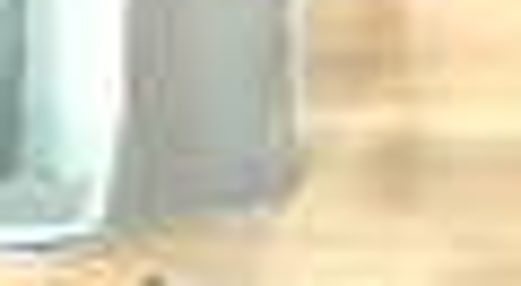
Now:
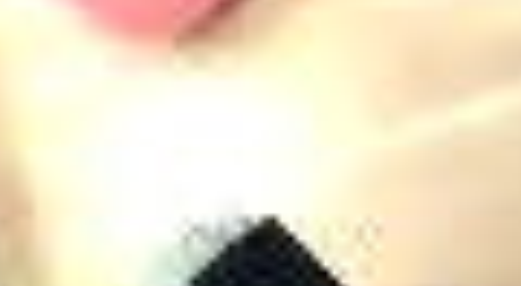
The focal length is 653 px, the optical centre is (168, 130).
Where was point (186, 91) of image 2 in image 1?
out of view
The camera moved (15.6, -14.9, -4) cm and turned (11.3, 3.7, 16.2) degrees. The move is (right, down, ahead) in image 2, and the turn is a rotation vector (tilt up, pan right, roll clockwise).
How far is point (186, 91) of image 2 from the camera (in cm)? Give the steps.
Match in image 1: out of view, so can't triangulate
Depth ≈ 34.5 cm
